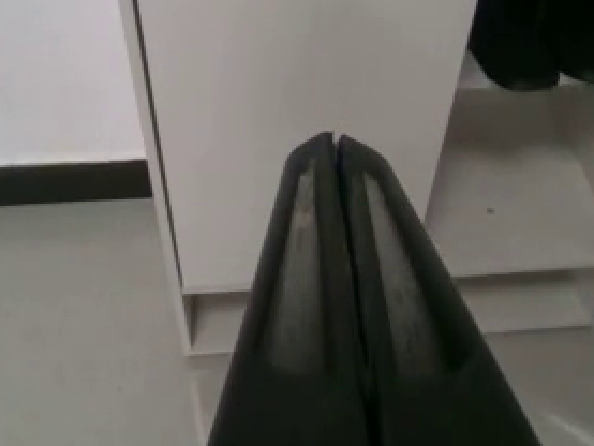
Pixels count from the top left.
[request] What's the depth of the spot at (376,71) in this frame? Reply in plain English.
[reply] 55.5 centimetres from the camera.
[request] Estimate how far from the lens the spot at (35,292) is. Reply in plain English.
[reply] Approximately 91.5 centimetres.
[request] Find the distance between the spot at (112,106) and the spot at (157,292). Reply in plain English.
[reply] Looks like 24.9 centimetres.
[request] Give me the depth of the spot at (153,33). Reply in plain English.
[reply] The camera is 49.4 centimetres from the spot at (153,33).
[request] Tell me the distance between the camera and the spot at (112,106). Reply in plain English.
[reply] Somewhere near 89.5 centimetres.
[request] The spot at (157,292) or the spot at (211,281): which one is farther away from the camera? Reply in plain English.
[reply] The more distant is the spot at (157,292).
